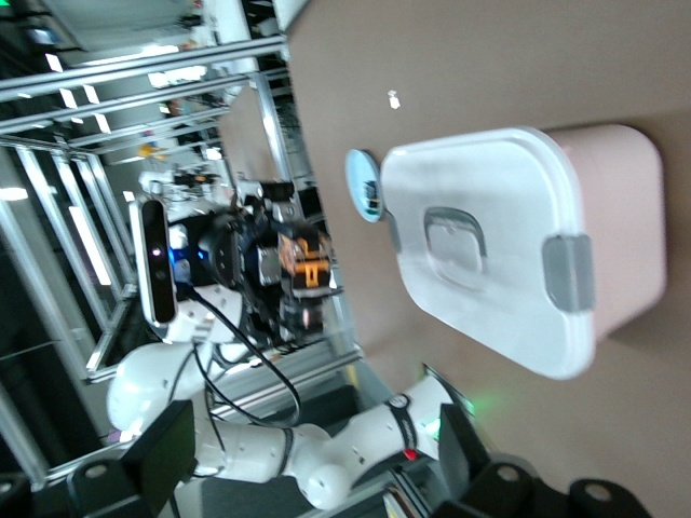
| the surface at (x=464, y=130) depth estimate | 63.4 centimetres. |
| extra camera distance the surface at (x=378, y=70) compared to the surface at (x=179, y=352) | 19.4 centimetres. |
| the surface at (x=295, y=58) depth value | 126.1 centimetres. |
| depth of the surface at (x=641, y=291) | 38.3 centimetres. |
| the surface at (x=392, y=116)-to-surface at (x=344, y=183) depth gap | 37.9 centimetres. |
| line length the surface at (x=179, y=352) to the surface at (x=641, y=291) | 58.7 centimetres. |
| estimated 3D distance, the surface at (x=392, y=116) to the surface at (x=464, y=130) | 22.9 centimetres. |
